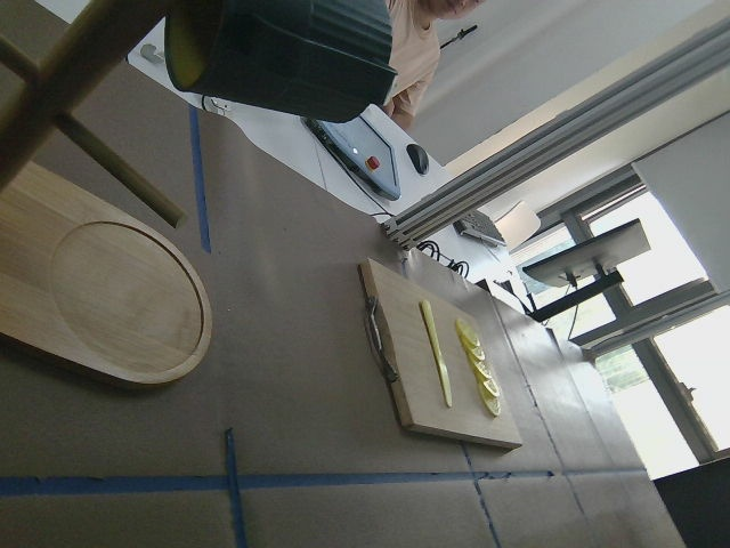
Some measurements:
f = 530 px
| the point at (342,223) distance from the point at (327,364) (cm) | 25.4 |
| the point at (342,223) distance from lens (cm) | 74.9 |
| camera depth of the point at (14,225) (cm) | 34.3 |
